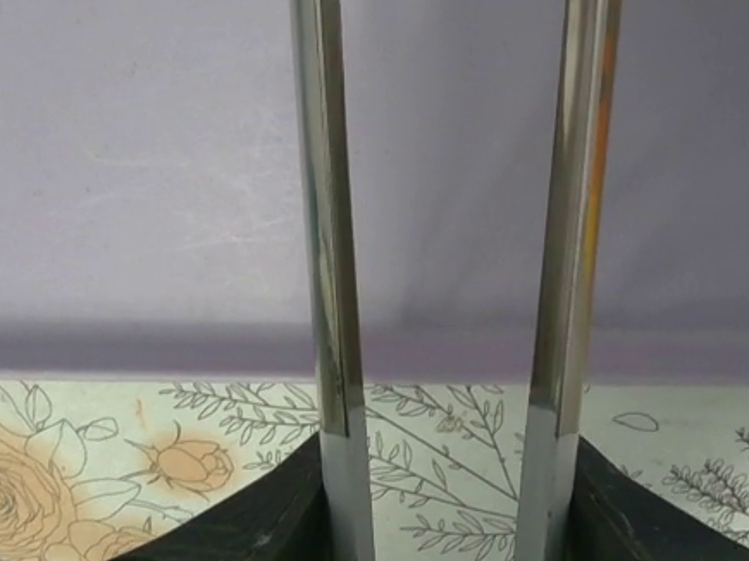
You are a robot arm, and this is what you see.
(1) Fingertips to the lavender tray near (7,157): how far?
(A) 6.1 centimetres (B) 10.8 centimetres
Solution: B
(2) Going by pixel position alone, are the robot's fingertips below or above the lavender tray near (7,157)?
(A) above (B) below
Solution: B
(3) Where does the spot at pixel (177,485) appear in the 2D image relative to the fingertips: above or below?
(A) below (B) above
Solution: A
